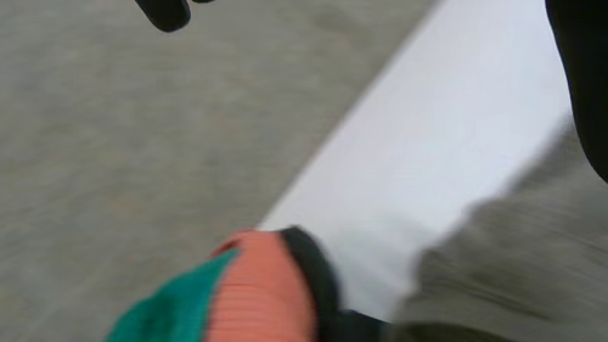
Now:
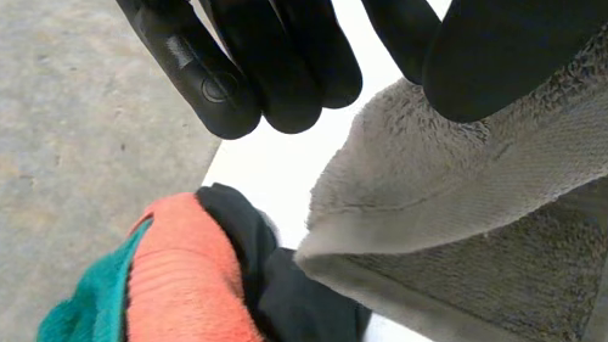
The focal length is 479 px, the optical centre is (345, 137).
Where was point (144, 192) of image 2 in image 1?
[218, 207]
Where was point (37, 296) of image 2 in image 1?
[105, 278]
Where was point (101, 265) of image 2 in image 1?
[185, 279]
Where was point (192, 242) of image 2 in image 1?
[276, 285]
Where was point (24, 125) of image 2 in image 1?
[136, 124]
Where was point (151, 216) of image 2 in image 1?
[236, 244]
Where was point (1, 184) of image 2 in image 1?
[104, 171]
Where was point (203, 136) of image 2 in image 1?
[282, 167]
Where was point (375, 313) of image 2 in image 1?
out of view
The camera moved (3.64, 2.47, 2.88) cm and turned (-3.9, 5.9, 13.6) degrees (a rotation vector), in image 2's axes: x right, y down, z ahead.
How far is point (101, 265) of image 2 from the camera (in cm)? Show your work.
Match in image 1: (185, 279)
Lens distortion: small
With the camera's turn undone = (185, 279) rotated by (3.9, -5.9, -13.6) degrees = (168, 289)
Disparity in x = 168 - 101 = 67 px
Pixels from centre = 168 - 345 = -177 px
Depth = (focal length * move right - pixels from centre * move ahead) / disparity = (479 * 3.64 - (-177) * 2.88) / 67 = (1743.56 - (-509.76)) / 67 = 2253.32 / 67 = 33.6 cm
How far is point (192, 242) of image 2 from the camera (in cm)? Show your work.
Match in image 1: (276, 285)
Lens distortion: small
With the camera's turn undone = (276, 285) rotated by (3.9, -5.9, -13.6) degrees = (260, 270)
Disparity in x = 260 - 192 = 68 px
Pixels from centre = 260 - 345 = -85 px
Depth = (focal length * move right - pixels from centre * move ahead) / disparity = (479 * 3.64 - (-85) * 2.88) / 68 = (1743.56 - (-244.8)) / 68 = 1988.36 / 68 = 29.2 cm
